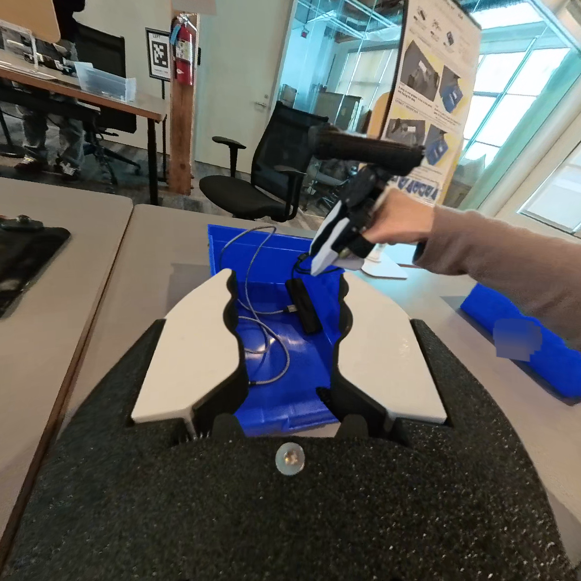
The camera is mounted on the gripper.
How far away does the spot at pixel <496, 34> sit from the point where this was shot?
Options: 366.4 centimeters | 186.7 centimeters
366.4 centimeters

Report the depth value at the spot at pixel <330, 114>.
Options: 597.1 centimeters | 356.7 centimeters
356.7 centimeters

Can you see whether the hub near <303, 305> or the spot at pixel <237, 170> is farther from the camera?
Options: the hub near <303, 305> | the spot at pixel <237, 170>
the spot at pixel <237, 170>

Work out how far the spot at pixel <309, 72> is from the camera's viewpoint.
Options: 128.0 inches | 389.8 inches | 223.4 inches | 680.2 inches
128.0 inches

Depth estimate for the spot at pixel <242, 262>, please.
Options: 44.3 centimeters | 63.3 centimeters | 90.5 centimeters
44.3 centimeters

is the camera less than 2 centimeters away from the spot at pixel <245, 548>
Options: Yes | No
No

